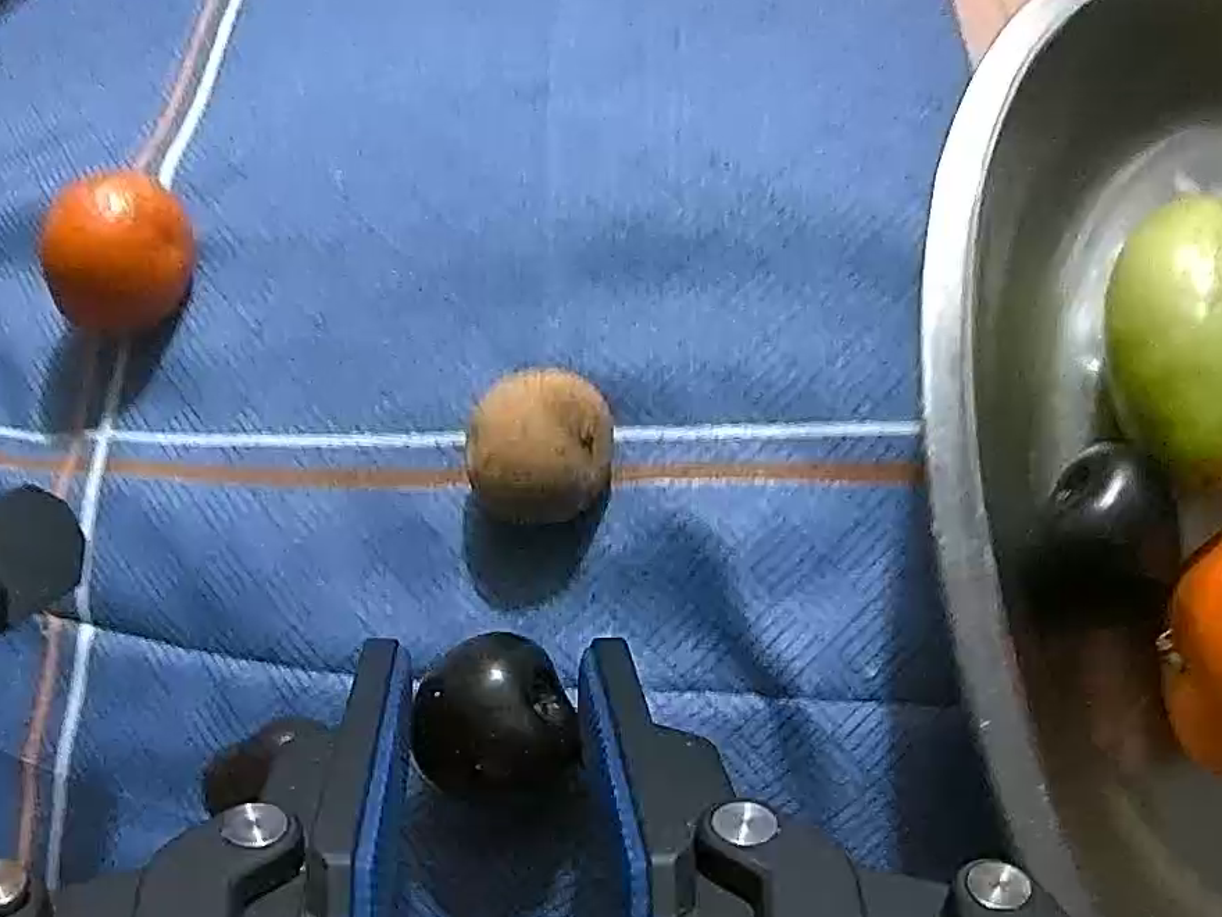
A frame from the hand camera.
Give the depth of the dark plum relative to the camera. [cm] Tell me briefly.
Somewhere near 11.8 centimeters.
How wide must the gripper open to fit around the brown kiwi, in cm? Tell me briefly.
2.4 centimeters or so.
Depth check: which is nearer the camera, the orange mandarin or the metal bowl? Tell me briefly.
The metal bowl, by the look of it.
